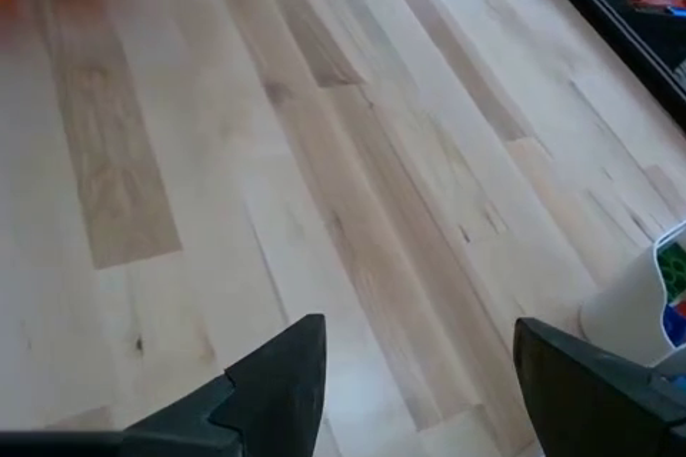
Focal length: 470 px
To nudge the green block @ (x=680, y=272) with the gripper, which way should the gripper head, right or left, from the camera's view?
1: left
2: right
2
If the green block @ (x=680, y=272) were moved to the opposite side of the gripper, would it then be to the left of the gripper from the camera's view?
1: no
2: yes
2
